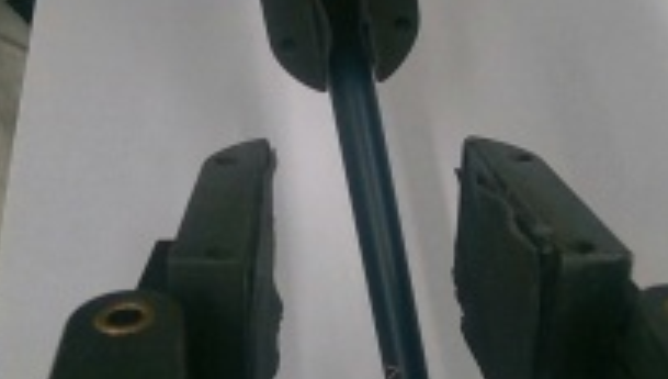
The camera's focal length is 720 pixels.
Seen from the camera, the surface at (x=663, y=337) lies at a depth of 0.07 meters.
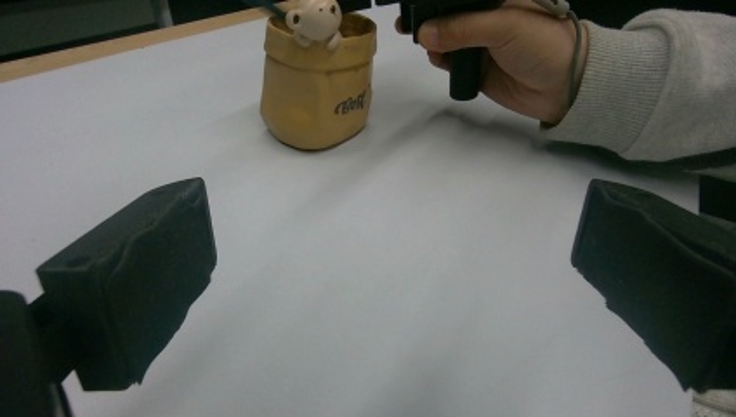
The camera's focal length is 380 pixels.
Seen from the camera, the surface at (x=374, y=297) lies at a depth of 0.19 meters.
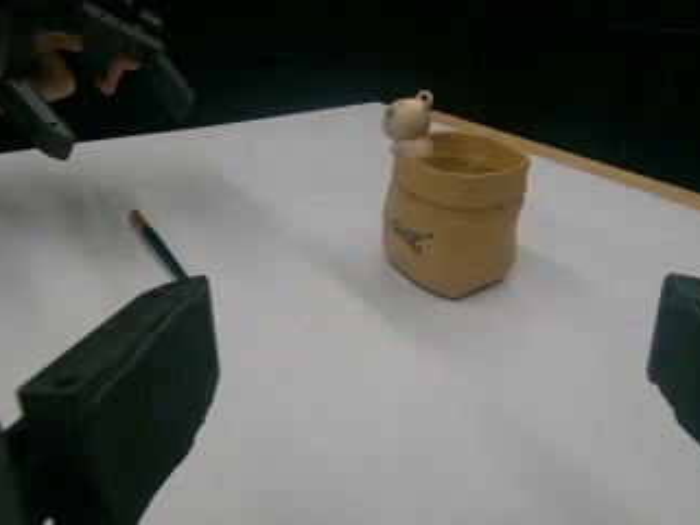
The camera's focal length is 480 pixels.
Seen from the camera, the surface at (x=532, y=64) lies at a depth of 1.45 meters.
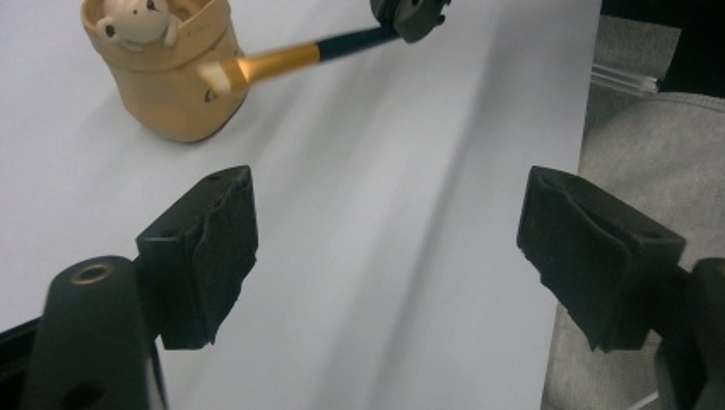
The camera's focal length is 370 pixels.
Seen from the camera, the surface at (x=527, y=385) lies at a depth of 0.19 meters.
